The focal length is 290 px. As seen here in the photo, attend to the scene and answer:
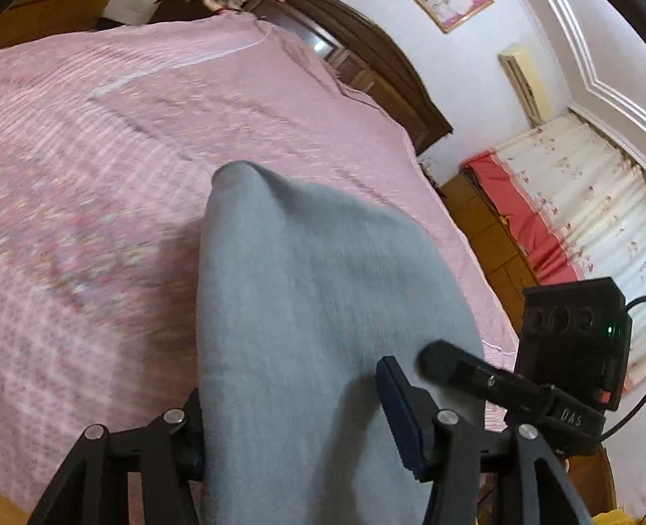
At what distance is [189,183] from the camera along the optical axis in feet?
0.69

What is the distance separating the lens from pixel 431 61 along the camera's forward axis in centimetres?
181.0

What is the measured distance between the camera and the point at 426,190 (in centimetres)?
131.9

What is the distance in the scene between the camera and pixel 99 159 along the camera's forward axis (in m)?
0.15

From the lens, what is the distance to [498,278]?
2097 mm

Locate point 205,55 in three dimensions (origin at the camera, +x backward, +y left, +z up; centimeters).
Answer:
(-44.6, 23.4, 43.7)

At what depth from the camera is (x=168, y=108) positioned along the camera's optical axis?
245 mm

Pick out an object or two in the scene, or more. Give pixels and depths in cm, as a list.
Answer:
- grey pants (322, 322): 11.8 cm
- pink bed (87, 164): 14.5 cm

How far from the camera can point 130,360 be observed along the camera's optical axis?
11.9cm

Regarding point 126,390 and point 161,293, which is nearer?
point 126,390

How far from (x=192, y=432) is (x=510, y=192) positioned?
9.946 ft

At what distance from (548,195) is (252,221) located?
9.930 ft

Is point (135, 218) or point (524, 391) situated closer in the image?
point (524, 391)

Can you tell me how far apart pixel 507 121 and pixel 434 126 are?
0.93 meters

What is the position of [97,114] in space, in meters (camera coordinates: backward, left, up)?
(-0.168, 0.194, 0.137)

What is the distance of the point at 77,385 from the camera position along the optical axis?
0.302ft

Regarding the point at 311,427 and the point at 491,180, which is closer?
the point at 311,427
